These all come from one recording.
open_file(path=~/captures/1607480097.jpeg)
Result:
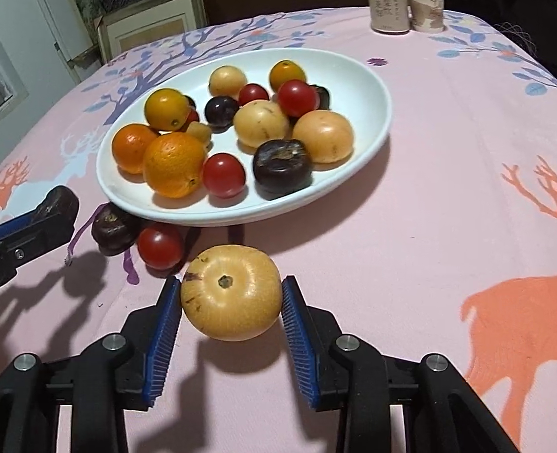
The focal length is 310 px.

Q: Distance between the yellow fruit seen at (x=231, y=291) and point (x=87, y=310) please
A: 13.4 cm
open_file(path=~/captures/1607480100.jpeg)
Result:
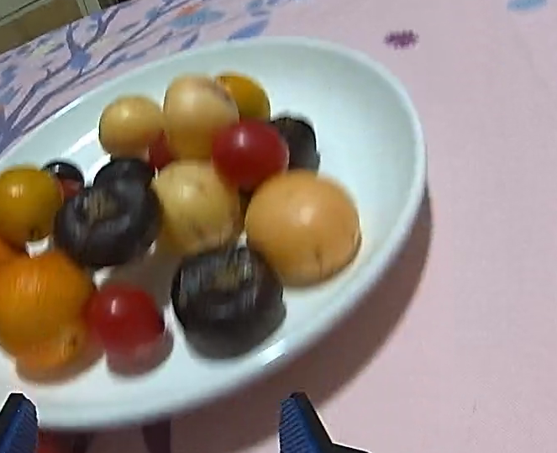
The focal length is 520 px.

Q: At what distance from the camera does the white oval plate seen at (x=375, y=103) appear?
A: 24.0 cm
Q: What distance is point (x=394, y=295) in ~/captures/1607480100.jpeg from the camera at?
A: 19.4 cm
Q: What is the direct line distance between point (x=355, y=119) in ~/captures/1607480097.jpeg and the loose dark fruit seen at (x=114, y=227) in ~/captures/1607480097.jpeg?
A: 20.8 cm
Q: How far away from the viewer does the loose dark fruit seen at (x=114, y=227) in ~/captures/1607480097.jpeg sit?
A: 19.8 cm
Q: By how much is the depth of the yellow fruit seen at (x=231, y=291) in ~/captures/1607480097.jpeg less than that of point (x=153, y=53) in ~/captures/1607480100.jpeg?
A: 33.7 cm
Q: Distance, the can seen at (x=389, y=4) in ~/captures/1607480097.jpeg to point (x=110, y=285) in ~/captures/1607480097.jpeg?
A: 50.4 cm
